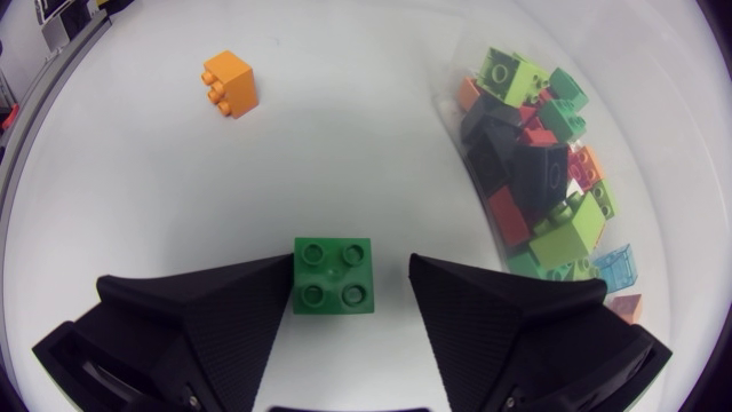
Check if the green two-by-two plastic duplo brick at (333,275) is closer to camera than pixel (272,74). Yes
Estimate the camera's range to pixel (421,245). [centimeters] That's 13.0 cm.
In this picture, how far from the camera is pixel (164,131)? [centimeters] Estimated at 13.6 cm.
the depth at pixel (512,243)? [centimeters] 11.7 cm, roughly.
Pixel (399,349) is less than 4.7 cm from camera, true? No
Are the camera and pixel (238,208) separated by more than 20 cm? No
